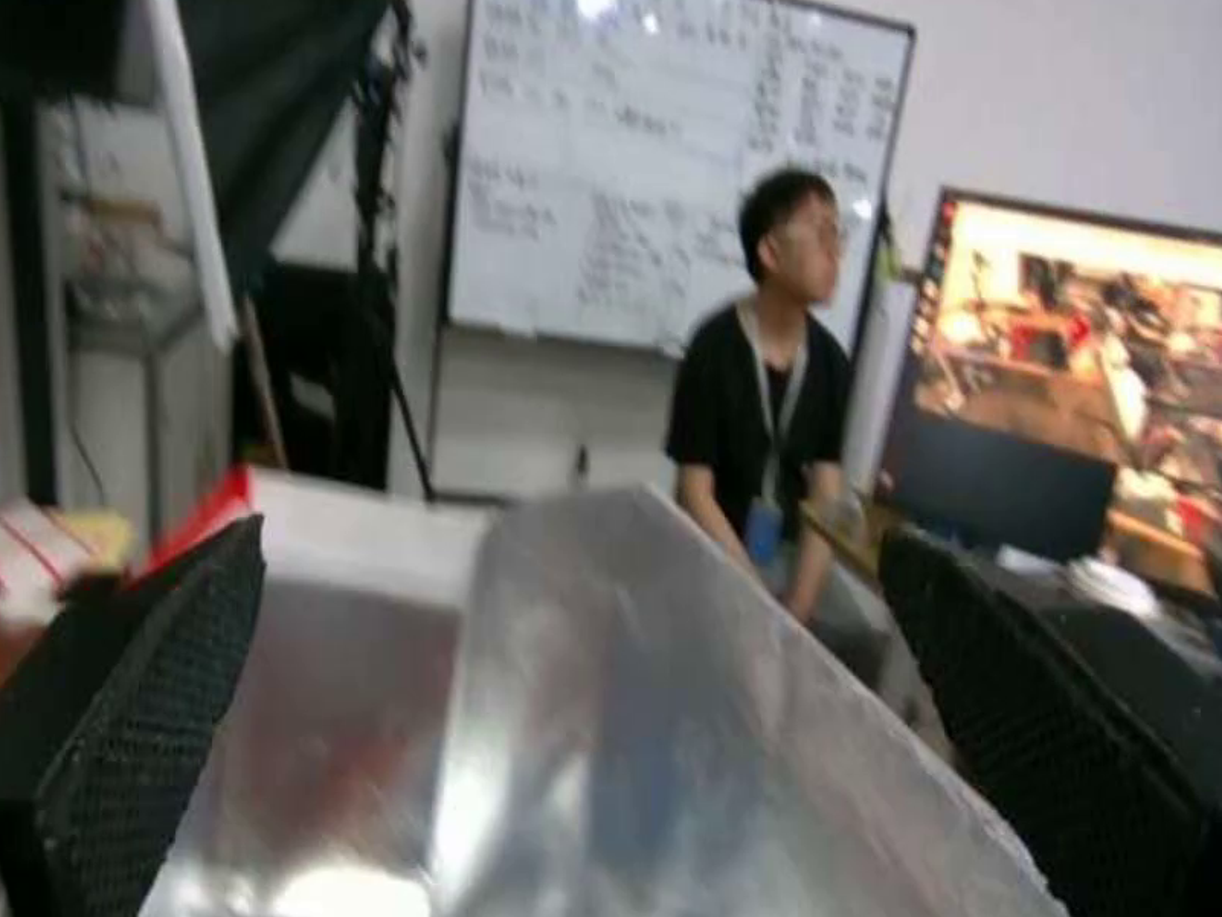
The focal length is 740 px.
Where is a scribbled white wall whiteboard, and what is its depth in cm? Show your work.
Position in the image: (673, 171)
Endpoints: (459, 127), (888, 188)
Apparent span = √((888 - 459)² + (188 - 127)²) = 433 px
Physical span ≈ 144.7 cm
Depth = focal length × physical span / apparent span = 740 × 144.7 / 433 = 247.3 cm
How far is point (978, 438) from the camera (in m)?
1.076
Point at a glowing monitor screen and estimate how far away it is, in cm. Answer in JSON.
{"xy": [1085, 415], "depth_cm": 100.9}
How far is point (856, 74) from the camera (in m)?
2.368
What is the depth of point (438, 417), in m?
2.634
